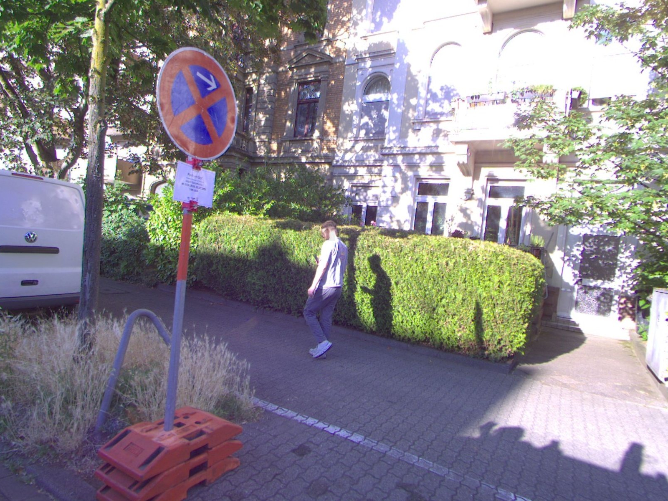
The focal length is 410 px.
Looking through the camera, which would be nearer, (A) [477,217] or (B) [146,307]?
(B) [146,307]

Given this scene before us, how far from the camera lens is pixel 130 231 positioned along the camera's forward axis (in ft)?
33.6

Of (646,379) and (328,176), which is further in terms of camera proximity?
(328,176)

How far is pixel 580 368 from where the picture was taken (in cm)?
673

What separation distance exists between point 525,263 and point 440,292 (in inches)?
47.9

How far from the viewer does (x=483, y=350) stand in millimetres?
5956

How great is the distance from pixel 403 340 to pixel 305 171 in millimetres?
8711

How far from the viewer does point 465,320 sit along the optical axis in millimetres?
5855

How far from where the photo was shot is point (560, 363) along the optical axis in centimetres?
689

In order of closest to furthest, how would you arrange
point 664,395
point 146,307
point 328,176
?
point 664,395 → point 146,307 → point 328,176

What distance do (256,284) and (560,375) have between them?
17.3 feet

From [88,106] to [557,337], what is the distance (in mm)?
9638

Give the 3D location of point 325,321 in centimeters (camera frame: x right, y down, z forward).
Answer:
(-11, 91, 547)

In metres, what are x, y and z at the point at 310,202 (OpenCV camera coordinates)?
(-0.74, -1.48, 13.16)

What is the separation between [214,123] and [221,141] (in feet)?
0.35

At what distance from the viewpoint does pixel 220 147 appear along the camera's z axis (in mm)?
2506

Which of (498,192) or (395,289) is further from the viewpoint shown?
(498,192)

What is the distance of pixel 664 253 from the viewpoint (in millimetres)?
8550

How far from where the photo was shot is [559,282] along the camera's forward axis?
1078 centimetres

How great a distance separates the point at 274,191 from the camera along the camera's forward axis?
448 inches

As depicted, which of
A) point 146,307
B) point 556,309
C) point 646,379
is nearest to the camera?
point 646,379

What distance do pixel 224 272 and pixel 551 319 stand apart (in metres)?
8.35

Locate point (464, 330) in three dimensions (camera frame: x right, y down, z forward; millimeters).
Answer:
(1881, 1104, 5944)
